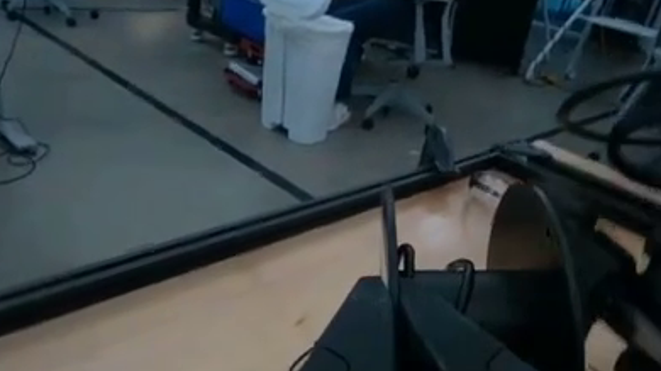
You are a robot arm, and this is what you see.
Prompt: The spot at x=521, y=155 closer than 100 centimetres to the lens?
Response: Yes.

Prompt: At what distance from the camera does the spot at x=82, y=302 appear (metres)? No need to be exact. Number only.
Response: 0.36

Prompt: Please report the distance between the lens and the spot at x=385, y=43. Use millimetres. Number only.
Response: 3233

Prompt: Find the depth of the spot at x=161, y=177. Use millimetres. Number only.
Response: 2187

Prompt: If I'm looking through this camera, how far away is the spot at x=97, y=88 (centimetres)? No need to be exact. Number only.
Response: 297

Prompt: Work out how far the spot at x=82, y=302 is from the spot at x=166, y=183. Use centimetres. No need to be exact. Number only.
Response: 186

